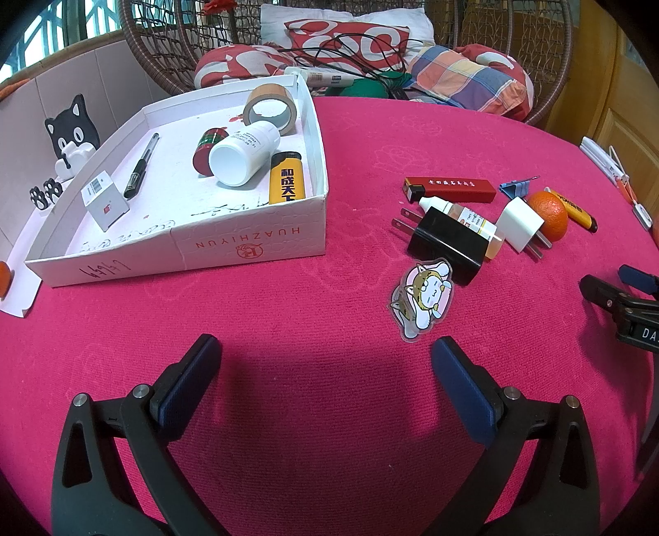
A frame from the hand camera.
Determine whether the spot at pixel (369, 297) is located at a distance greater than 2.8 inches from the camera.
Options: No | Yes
Yes

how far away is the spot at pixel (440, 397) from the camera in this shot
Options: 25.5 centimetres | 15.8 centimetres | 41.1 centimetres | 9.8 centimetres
9.8 centimetres

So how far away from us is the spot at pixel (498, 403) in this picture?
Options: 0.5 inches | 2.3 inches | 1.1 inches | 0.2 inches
2.3 inches

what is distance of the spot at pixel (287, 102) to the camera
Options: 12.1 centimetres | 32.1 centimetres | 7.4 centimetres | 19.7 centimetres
19.7 centimetres

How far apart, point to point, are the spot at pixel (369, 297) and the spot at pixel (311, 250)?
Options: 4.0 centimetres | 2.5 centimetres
4.0 centimetres

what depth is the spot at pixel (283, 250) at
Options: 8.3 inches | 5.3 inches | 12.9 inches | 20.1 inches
5.3 inches

